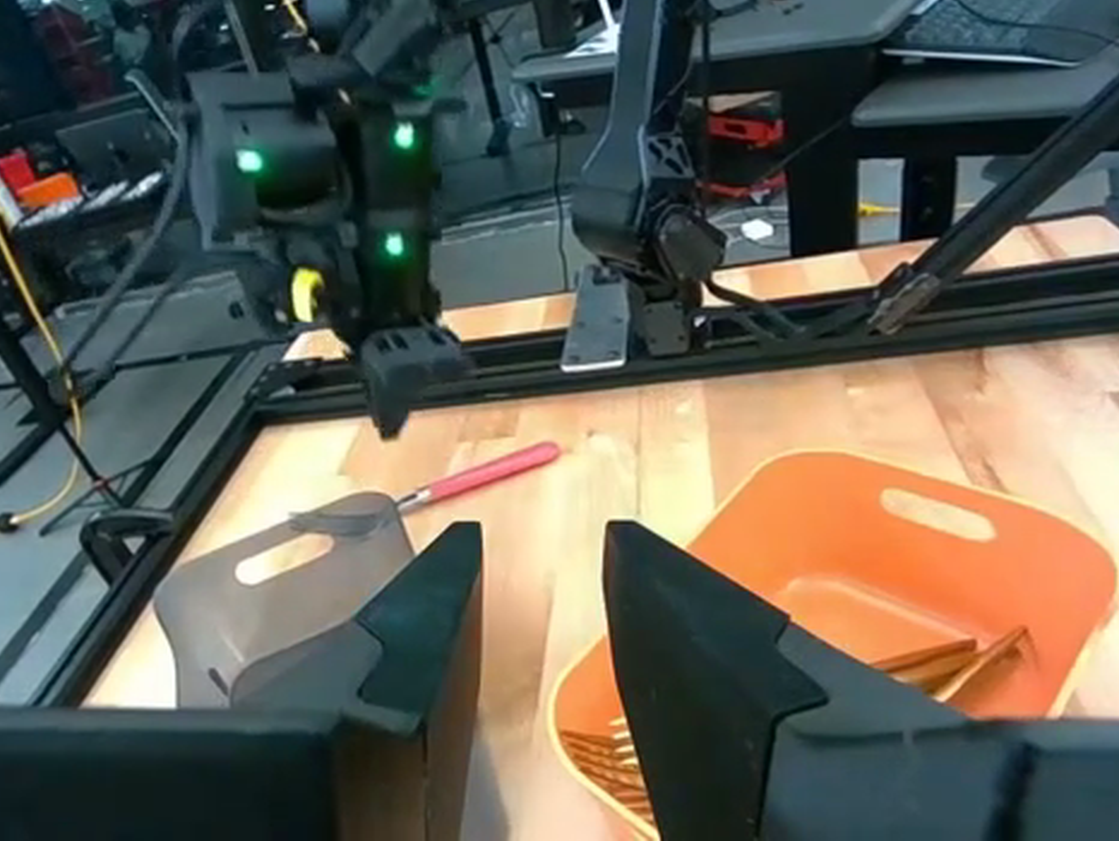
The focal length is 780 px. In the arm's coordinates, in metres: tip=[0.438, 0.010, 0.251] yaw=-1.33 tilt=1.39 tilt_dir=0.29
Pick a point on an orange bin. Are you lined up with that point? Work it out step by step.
Orange bin: pixel (894, 575)
Going straight down, the gripper lands: below the image
Error right in the image ~ 0.144 m
Error up in the image ~ 0.198 m
Image right, in the arm's axes = (cos(yaw), sin(yaw)) = (cos(-1.33), sin(-1.33)) = (0.238, -0.971)
Image up, in the arm's axes = (-sin(yaw), cos(yaw)) = (0.971, 0.238)
Move = error right * image right + error up * image up = 0.144 * (0.238, -0.971) + 0.198 * (0.971, 0.238) = (0.227, -0.093) m
Goal = tip + move = (0.438, 0.010) + (0.227, -0.093) = (0.665, -0.083) m
Distance to move = sqrt(0.227**2 + (-0.093)**2) = 0.245 m
Lined up (within 0.02 m)? 0.245 >= 0.02, so no
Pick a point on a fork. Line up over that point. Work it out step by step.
Fork: pixel (474, 476)
Going straight down, the gripper lands: below the image
Error right in the image ~ -0.067 m
Error up in the image ~ 0.365 m
Image right, in the arm's axes = (cos(yaw), sin(yaw)) = (cos(-1.33), sin(-1.33)) = (0.238, -0.971)
Image up, in the arm's axes = (-sin(yaw), cos(yaw)) = (0.971, 0.238)
Move = error right * image right + error up * image up = -0.067 * (0.238, -0.971) + 0.365 * (0.971, 0.238) = (0.338, 0.152) m
Goal = tip + move = (0.438, 0.010) + (0.338, 0.152) = (0.776, 0.162) m
Distance to move = sqrt(0.338**2 + 0.152**2) = 0.371 m
Lined up to begin with (within 0.02 m)? 0.371 >= 0.02, so no
